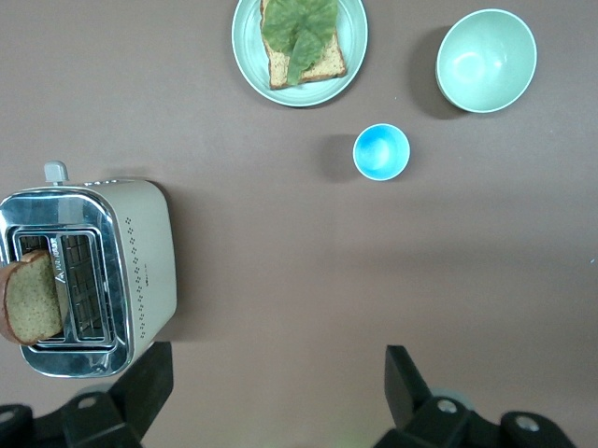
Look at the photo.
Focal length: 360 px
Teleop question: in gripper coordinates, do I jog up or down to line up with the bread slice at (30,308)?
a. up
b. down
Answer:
b
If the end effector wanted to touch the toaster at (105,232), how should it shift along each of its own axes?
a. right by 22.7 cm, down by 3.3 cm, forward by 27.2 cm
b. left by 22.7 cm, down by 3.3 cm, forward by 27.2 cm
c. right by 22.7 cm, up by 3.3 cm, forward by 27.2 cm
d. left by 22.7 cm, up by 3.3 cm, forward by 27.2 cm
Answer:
d
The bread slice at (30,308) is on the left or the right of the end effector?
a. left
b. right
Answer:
a
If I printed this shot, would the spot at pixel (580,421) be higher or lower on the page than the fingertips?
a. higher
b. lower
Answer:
b
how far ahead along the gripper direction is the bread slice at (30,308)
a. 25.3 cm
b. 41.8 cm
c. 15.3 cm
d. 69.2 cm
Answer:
a
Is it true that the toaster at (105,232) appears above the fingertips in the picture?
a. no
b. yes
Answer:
b
